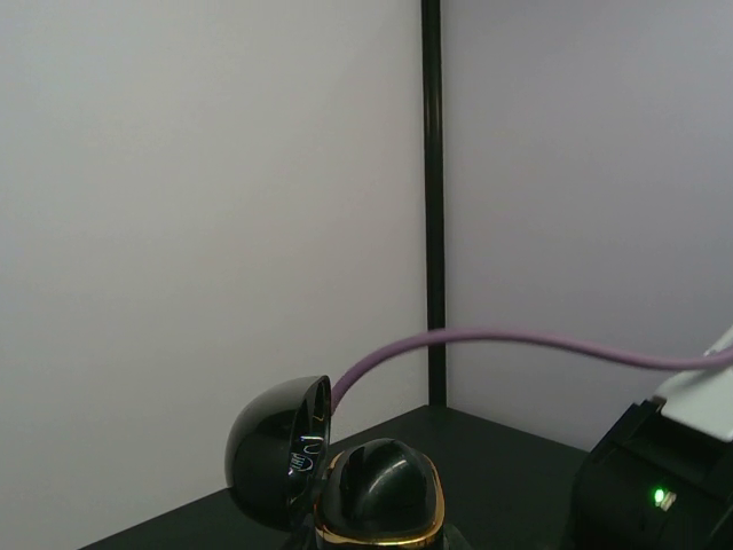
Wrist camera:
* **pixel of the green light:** (660, 496)
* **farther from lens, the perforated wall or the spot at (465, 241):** perforated wall not visible
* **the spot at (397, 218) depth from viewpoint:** 39 inches
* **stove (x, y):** stove not visible
